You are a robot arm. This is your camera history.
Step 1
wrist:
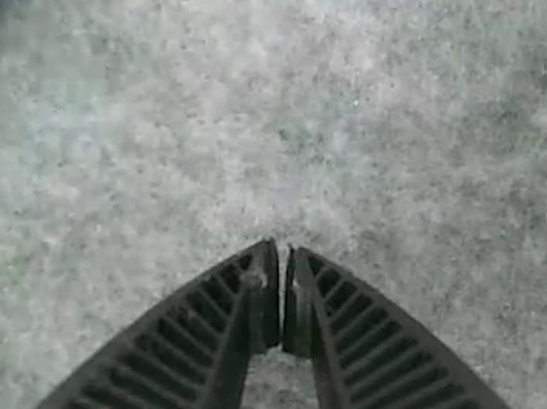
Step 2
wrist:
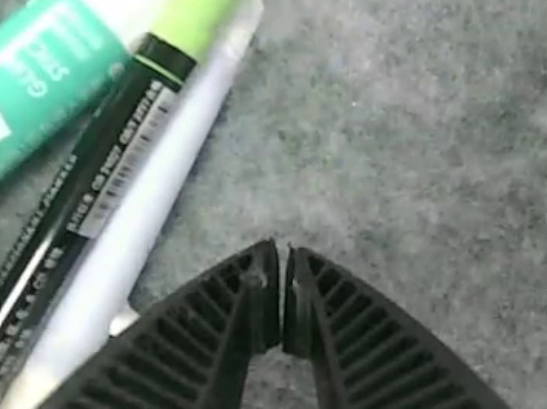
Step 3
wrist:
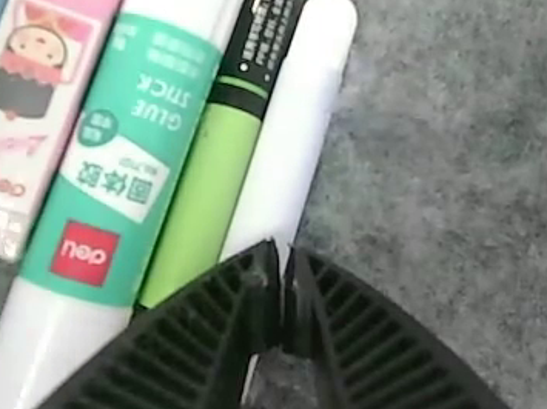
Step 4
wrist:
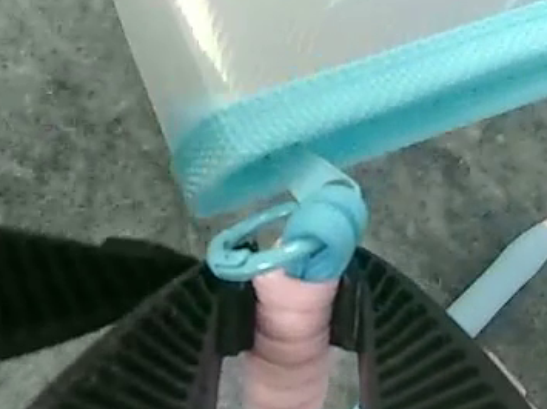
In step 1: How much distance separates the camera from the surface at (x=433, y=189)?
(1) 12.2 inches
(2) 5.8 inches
(2) 5.8 inches

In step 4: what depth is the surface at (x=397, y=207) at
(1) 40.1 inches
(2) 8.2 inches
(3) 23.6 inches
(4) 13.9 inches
(2) 8.2 inches

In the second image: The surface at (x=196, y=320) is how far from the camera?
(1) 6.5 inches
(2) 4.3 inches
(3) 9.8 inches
(2) 4.3 inches

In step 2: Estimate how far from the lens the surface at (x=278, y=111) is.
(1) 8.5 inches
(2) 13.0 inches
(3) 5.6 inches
(3) 5.6 inches

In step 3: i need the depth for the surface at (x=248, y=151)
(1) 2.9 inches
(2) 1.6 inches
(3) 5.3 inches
(3) 5.3 inches

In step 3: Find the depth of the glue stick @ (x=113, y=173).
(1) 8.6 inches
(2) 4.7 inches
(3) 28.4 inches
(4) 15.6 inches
(2) 4.7 inches

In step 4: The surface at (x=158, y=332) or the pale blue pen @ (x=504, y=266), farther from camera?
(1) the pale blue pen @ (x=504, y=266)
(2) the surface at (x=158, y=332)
(1) the pale blue pen @ (x=504, y=266)

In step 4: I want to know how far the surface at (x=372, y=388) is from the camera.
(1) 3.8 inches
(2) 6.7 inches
(1) 3.8 inches

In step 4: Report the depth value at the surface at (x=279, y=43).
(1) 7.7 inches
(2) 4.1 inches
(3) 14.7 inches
(1) 7.7 inches

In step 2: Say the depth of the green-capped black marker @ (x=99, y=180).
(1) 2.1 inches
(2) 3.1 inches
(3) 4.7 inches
(3) 4.7 inches

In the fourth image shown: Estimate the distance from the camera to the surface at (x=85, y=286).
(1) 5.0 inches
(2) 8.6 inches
(1) 5.0 inches

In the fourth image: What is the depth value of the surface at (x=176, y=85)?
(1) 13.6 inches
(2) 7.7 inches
(2) 7.7 inches

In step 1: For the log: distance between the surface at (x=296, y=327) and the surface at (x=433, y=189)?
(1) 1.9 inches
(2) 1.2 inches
(1) 1.9 inches

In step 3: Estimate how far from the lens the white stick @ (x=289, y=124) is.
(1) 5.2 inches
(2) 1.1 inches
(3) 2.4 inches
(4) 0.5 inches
(1) 5.2 inches

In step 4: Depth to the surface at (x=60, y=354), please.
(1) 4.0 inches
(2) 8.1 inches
(2) 8.1 inches

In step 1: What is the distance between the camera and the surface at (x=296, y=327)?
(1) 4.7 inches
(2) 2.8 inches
(1) 4.7 inches

